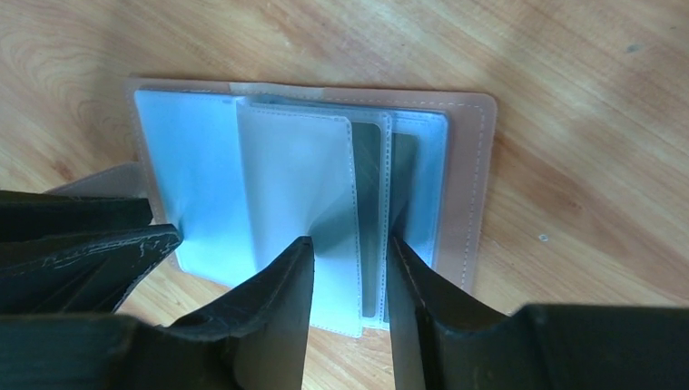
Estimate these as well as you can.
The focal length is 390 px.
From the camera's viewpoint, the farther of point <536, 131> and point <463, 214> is point <463, 214>.
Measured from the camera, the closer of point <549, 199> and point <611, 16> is point <611, 16>.
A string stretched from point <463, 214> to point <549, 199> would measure one inch.
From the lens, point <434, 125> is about five inches away.
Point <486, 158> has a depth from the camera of five inches.
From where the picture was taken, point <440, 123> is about five inches away.
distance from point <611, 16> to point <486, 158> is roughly two inches
